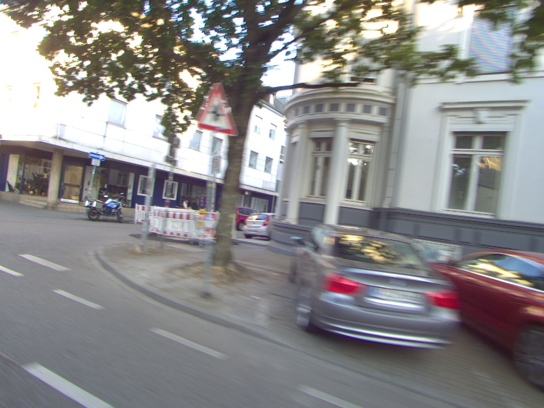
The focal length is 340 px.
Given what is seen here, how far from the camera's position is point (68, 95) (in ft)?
31.9

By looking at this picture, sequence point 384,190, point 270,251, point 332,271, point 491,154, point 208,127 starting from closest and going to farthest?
1. point 332,271
2. point 208,127
3. point 491,154
4. point 384,190
5. point 270,251

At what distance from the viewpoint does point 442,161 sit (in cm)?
961

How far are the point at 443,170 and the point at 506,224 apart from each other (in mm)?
2013

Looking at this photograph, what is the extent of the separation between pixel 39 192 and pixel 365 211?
19803 millimetres

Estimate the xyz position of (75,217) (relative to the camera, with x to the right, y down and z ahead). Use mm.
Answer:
(-9925, 681, 17010)

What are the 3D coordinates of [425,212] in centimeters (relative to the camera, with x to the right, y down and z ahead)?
(429, 24, 958)

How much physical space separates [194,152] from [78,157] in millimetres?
7837

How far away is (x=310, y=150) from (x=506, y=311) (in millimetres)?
8437

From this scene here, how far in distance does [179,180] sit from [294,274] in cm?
1946

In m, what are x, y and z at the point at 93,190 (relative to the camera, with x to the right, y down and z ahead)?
(-11.49, -0.86, 21.69)

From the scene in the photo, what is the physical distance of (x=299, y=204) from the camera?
39.3ft

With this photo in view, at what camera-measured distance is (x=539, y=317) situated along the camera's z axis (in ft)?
12.8

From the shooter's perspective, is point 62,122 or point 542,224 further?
point 62,122

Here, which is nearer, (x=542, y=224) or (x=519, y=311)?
(x=519, y=311)

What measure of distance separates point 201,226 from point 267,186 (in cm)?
2294

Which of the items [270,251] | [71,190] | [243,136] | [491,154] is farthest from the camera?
[71,190]

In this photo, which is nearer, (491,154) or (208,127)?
(208,127)

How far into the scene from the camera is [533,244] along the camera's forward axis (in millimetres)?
8506

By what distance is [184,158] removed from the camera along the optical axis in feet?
82.1

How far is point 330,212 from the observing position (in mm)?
11061

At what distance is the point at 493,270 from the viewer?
196 inches

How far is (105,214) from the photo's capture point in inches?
676
